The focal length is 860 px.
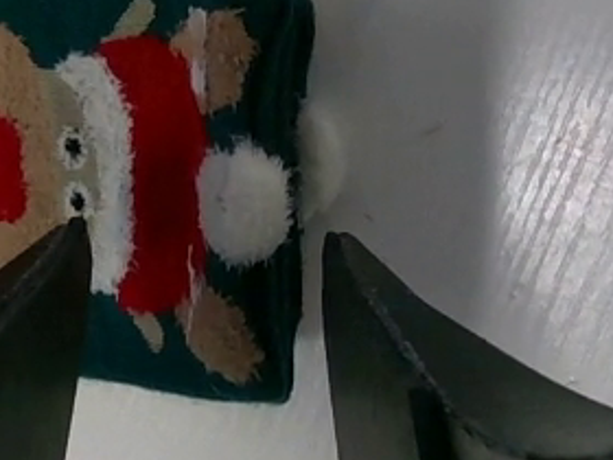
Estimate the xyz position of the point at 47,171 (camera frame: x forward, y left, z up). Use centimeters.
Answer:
(16.0, 5.0, 1.1)

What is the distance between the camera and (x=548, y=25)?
0.489 feet

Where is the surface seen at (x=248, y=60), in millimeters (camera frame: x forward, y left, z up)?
(136, 9, 27)

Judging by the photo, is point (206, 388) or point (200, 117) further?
point (206, 388)

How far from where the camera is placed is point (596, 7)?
0.482 feet

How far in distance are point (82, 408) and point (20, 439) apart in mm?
86

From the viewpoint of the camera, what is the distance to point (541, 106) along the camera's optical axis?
0.504 ft

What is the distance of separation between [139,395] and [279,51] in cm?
8.6

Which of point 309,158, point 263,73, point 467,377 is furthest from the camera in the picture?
point 309,158

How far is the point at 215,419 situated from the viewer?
7.26 inches

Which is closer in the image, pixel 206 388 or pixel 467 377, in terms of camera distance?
pixel 467 377

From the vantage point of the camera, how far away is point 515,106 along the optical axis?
0.154 metres

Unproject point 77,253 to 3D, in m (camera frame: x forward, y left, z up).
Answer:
(0.138, 0.037, -0.004)

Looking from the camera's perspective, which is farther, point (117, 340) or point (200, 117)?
point (117, 340)

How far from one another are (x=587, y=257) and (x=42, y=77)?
106 mm

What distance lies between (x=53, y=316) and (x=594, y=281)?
9.8cm

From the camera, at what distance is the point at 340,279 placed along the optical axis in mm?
127

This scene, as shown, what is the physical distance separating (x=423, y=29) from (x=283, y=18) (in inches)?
1.17

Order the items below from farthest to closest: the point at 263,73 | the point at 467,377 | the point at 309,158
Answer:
1. the point at 309,158
2. the point at 263,73
3. the point at 467,377

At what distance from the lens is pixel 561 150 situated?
0.511ft

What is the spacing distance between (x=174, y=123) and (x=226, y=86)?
0.016 metres

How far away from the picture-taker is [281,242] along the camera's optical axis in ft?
0.487

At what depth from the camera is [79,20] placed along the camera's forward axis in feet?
0.492
